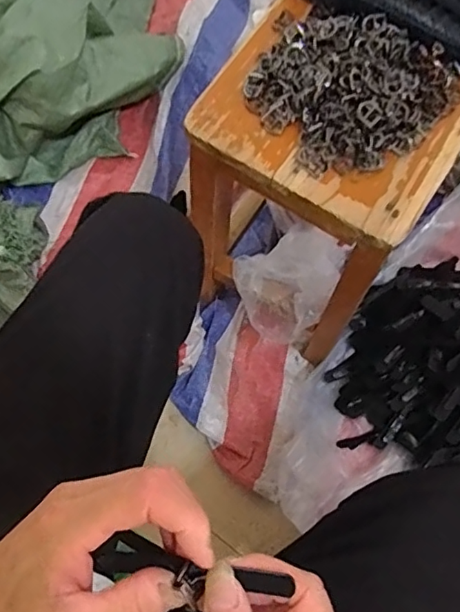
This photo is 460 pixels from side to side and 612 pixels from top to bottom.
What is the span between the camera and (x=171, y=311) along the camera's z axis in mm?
418

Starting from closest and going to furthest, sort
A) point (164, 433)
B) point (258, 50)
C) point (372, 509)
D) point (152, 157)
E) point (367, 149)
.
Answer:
1. point (372, 509)
2. point (367, 149)
3. point (258, 50)
4. point (164, 433)
5. point (152, 157)

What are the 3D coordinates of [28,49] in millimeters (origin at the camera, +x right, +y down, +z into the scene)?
(-288, -359, 820)

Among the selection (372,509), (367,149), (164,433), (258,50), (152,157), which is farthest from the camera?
(152,157)

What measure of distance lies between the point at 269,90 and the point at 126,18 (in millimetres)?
673

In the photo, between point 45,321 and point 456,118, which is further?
point 456,118

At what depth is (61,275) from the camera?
0.406 m

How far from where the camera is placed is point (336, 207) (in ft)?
1.632

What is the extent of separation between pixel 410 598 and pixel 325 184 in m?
0.336

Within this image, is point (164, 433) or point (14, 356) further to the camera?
point (164, 433)

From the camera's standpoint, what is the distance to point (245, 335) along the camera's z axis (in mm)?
848

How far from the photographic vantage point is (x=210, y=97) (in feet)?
1.750

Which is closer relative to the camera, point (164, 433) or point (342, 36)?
point (342, 36)

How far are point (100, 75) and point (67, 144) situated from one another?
0.126 m

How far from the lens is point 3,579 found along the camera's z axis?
216mm

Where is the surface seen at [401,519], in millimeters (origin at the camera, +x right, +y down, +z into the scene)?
(113, 142, 354)

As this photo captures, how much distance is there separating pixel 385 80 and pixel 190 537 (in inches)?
17.69

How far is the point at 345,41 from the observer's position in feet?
1.764

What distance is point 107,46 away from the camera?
90.9cm

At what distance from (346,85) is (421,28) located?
0.090 meters

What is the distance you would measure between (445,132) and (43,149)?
25.83 inches

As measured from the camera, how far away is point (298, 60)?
530 mm

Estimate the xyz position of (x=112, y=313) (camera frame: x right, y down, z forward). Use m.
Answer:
(-0.086, 0.007, 0.402)
